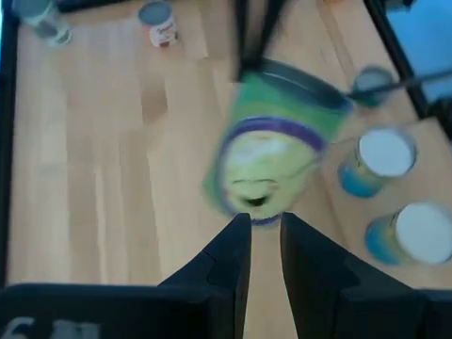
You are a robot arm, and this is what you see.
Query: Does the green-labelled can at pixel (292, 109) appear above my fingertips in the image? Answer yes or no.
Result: Yes.
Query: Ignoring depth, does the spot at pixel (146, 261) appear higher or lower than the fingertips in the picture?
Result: Lower.
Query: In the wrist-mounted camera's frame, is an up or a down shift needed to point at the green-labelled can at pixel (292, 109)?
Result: Up.
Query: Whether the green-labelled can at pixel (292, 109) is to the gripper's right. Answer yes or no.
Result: Yes.
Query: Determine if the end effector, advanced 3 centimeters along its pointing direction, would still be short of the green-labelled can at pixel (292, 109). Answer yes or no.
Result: Yes.
